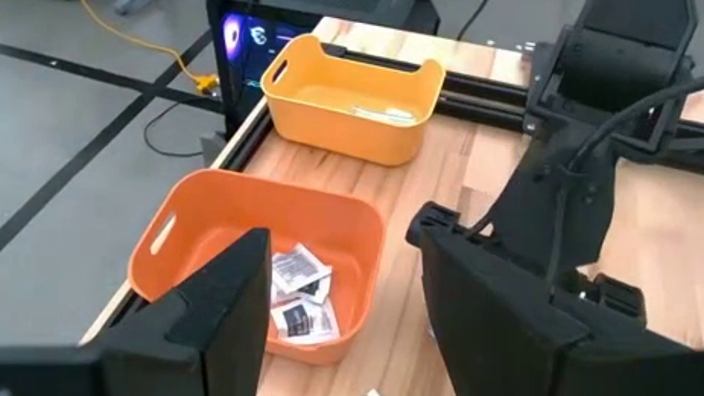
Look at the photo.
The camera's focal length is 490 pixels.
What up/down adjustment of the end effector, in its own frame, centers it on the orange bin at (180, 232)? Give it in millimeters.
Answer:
You'd move 168 mm down.
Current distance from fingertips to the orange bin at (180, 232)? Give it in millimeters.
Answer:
395 mm in a straight line.
